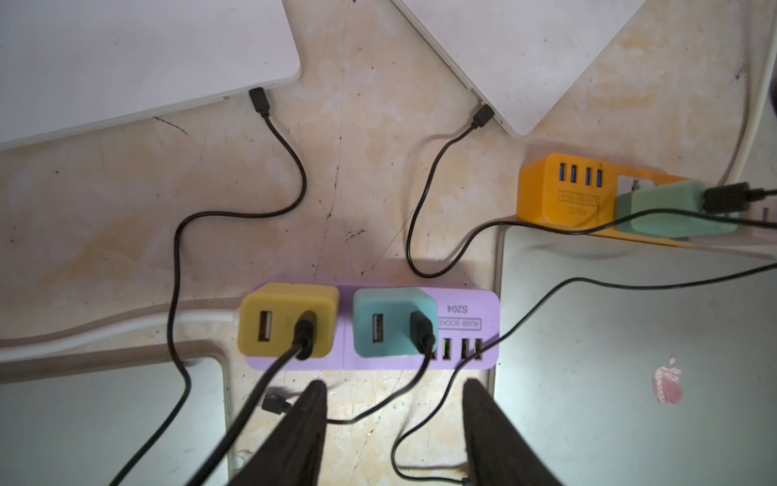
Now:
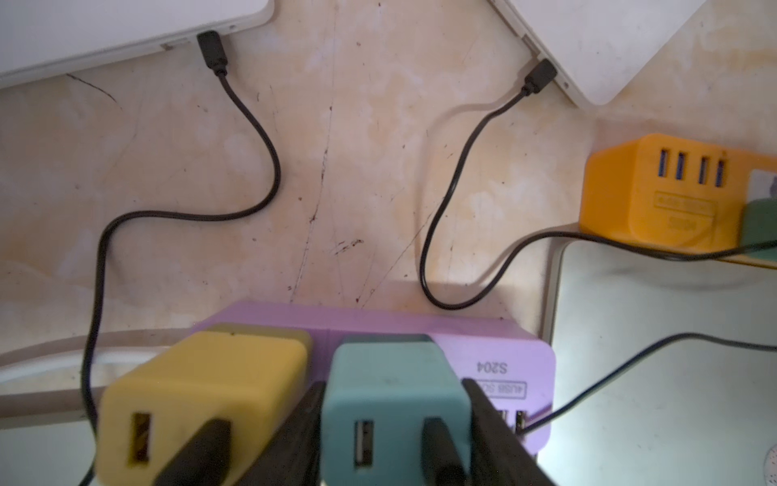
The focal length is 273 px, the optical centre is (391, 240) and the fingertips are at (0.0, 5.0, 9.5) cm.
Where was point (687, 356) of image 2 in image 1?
[588, 299]
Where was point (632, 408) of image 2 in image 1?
[558, 342]
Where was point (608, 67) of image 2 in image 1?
[527, 109]
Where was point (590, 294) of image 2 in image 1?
[523, 262]
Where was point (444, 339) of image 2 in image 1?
[424, 290]
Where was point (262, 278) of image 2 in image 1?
[293, 259]
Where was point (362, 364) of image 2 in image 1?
[373, 292]
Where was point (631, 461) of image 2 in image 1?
[561, 380]
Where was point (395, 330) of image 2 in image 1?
[392, 285]
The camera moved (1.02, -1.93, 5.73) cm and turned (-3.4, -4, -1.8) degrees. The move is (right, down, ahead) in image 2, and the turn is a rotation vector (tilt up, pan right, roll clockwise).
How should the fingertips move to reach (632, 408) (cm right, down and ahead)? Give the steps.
Match in image 1: (558, 342)
Lens distortion: small
With the camera's turn undone = (558, 342) rotated by (3.4, 4, 1.8) degrees = (578, 334)
Disparity in y = 334 − 408 = -74 px
Pixels from centre = 334 − 240 = 94 px
Depth = (focal length × move down − pixels from centre × move ahead) / disparity = (273 × (-1.93) − 94 × 5.73) / (-74) = (-526.89 − 538.62) / (-74) = -1065.51 / (-74) = 14.4 cm
Right of the camera ≈ 12.8 cm
Down from the camera ≈ 8.3 cm
From the fingertips = (right, down, depth) − fingertips = (12.8, 8.3, 14.4) − (0.0, 5.0, 9.5) = (12.8, 3.3, 4.9) cm
Between the fingers? no
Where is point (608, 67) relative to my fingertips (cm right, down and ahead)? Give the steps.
Match in image 1: (527, 109)
Lens distortion: small
With the camera's turn undone = (527, 109) rotated by (3.4, 4, 1.8) degrees = (561, 88)
Disparity in x = 561 − 608 = -47 px
Pixels from centre = 561 − 391 = 170 px
Depth = (focal length × move right − pixels from centre × move ahead) / disparity = (273 × 1.02 − 170 × 5.73) / (-47) = (278.46 − 974.1) / (-47) = -695.64 / (-47) = 14.8 cm
Right of the camera ≈ 11.8 cm
Down from the camera ≈ -8.8 cm
From the fingertips = (right, down, depth) − fingertips = (11.8, -8.8, 14.8) − (0.0, 5.0, 9.5) = (11.8, -13.8, 5.3) cm
Between the fingers? no
